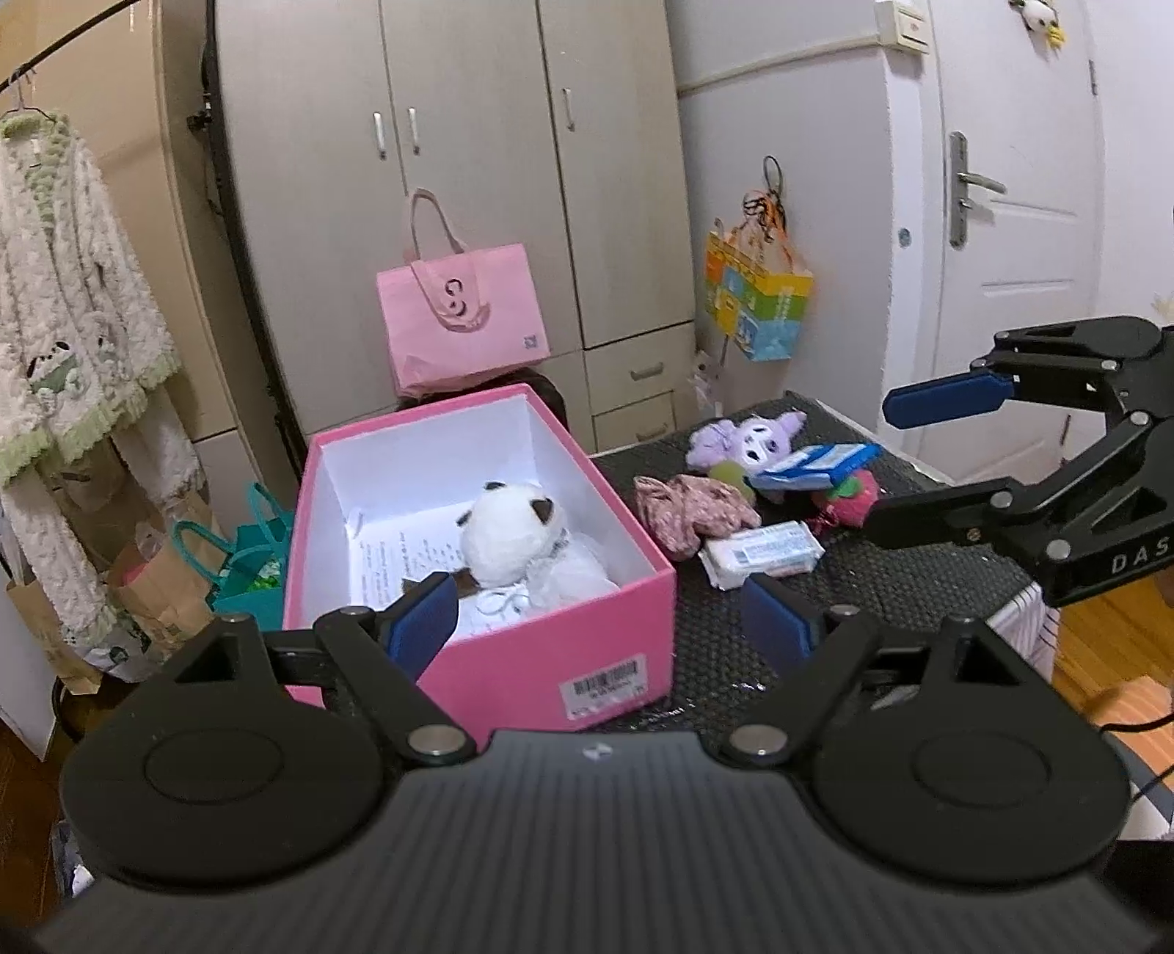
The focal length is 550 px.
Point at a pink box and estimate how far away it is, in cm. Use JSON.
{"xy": [389, 485], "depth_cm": 48.7}
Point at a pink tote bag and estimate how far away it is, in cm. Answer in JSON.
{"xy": [462, 319], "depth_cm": 104.6}
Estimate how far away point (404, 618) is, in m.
0.111
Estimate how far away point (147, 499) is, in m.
1.001
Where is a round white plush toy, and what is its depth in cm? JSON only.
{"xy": [515, 525], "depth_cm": 39.1}
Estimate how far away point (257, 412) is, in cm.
120.0
